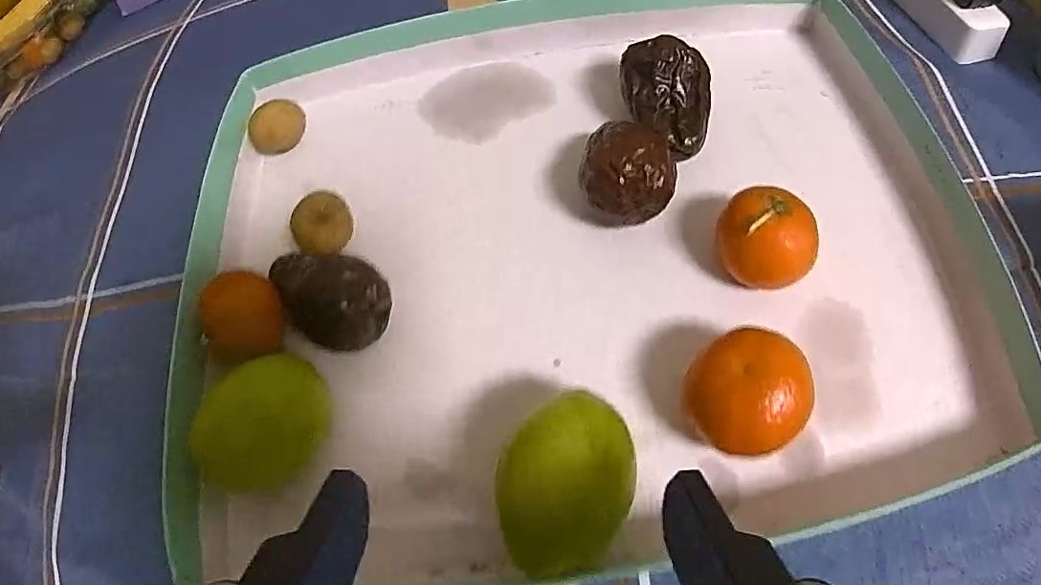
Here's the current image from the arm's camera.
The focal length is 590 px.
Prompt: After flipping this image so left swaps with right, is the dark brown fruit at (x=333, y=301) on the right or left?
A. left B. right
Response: B

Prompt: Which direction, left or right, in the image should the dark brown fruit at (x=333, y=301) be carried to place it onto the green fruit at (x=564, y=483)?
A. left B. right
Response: B

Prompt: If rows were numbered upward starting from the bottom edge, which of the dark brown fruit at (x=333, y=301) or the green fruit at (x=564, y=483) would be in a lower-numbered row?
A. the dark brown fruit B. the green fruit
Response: B

